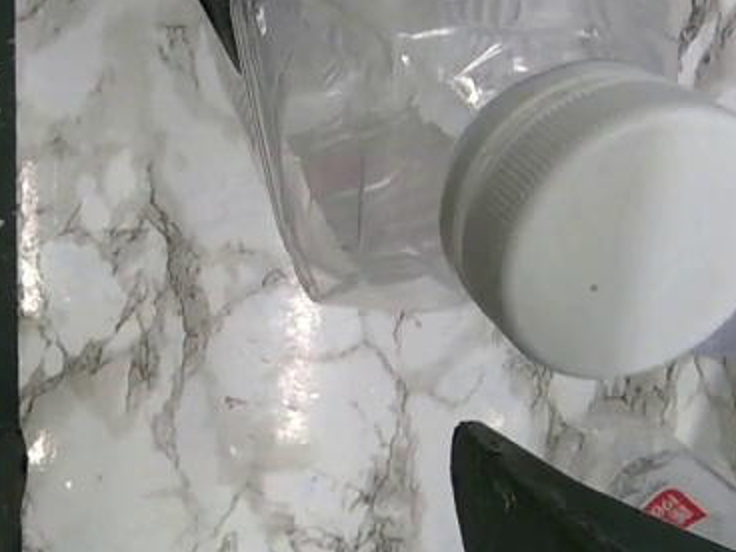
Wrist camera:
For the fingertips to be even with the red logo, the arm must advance 8.0 cm.
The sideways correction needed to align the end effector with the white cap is 4.8 cm right.
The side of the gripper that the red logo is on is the right.
